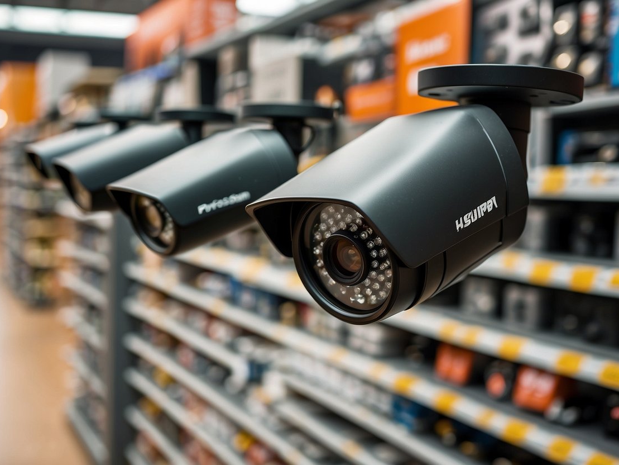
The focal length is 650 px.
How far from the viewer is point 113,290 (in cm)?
403

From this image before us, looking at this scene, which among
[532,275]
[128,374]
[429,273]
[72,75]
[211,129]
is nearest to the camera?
[429,273]

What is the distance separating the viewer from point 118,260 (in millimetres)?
3995

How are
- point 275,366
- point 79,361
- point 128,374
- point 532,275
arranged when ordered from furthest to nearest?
point 79,361 > point 128,374 > point 275,366 > point 532,275

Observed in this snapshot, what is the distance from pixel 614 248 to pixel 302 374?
1.38m

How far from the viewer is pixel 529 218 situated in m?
1.91

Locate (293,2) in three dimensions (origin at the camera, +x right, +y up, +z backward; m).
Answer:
(-0.23, 3.22, -9.12)

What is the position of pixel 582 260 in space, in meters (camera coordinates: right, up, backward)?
(0.72, -0.07, -1.71)

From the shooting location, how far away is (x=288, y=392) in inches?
112

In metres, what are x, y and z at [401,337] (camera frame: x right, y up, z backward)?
(0.33, -0.38, -2.36)

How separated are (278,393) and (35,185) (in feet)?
22.8

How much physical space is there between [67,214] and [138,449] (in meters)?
2.19

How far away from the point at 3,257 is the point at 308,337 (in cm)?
995

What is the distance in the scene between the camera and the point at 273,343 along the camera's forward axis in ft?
10.3

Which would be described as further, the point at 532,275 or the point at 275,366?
the point at 275,366

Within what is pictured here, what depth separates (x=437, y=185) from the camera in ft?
2.18

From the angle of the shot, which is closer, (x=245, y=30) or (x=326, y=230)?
(x=326, y=230)

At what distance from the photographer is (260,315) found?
9.74 feet

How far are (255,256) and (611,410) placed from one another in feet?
5.59

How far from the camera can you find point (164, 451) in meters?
3.62

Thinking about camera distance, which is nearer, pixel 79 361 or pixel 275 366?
pixel 275 366

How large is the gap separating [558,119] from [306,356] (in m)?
1.37

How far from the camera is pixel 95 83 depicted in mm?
5120
